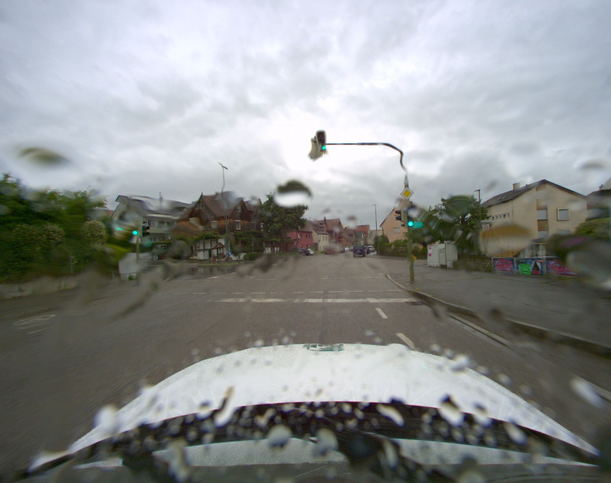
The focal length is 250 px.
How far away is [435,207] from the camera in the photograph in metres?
32.4

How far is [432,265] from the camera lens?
17189 millimetres

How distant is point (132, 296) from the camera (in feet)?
28.7

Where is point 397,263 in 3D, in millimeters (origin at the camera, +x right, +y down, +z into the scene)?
(8803, 2024, 23389)

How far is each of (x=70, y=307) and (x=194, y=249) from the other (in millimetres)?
33623

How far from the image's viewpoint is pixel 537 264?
904 cm

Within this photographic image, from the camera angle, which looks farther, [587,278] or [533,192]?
[533,192]

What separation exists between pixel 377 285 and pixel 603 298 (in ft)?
20.3

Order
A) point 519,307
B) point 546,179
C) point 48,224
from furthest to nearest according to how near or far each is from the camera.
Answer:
point 546,179 → point 48,224 → point 519,307

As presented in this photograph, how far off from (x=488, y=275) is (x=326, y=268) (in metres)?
10.7

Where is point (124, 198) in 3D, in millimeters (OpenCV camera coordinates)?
(-31226, -7303, 45932)

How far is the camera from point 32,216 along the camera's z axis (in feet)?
35.0

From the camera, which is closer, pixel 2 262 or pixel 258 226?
pixel 2 262

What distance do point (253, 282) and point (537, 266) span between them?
11596mm

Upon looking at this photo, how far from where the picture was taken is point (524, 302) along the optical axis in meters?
5.43

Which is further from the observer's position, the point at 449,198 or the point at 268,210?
the point at 268,210

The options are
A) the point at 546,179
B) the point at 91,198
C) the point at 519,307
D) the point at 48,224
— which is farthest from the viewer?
the point at 546,179

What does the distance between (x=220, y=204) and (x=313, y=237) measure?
33.0m

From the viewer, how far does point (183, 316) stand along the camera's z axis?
6.00 m

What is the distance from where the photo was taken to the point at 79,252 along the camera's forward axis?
12892mm

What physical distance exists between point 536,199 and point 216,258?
4410 centimetres

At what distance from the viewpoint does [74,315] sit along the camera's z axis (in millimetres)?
6460

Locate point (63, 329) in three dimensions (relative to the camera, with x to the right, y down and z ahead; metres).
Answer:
(-4.84, 1.74, 5.30)
